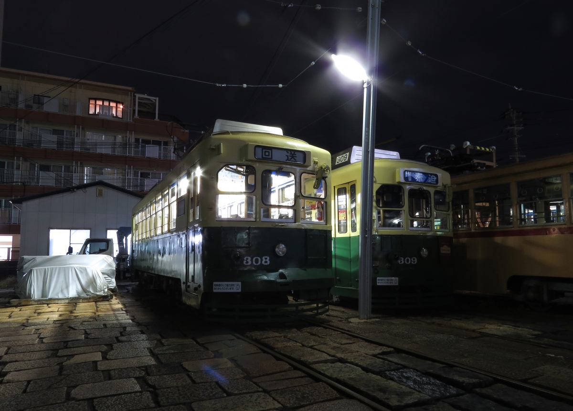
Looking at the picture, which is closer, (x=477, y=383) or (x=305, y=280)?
(x=477, y=383)

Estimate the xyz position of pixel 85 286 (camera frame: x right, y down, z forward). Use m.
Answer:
(-4.80, 1.93, 10.50)

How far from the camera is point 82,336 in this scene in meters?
6.03

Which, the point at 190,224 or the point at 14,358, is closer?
the point at 14,358

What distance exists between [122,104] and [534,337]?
29.4 metres

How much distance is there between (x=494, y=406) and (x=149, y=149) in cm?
2855

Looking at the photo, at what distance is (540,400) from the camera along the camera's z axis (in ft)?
11.2

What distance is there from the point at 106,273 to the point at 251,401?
9.37 meters

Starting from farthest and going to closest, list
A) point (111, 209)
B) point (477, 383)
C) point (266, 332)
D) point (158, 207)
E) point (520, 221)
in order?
point (111, 209)
point (158, 207)
point (520, 221)
point (266, 332)
point (477, 383)

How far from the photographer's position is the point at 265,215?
6.48 m

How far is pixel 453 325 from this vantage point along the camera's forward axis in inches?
266

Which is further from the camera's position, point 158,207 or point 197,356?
point 158,207

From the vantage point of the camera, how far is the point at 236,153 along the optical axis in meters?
6.43

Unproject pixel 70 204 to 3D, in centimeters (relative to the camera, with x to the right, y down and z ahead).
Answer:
(-1095, -6, 2231)

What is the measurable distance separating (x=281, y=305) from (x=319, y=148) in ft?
8.47

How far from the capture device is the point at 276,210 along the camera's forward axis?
6613mm

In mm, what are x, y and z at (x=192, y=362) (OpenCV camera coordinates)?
(-979, 1631, 4582)

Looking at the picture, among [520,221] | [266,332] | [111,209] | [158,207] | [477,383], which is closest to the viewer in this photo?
[477,383]

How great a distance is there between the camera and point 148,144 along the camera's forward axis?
30.0 meters

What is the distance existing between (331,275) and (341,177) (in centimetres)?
263

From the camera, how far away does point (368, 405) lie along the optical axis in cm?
332

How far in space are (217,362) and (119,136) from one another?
2724cm

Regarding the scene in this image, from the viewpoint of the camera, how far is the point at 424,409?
10.6 ft
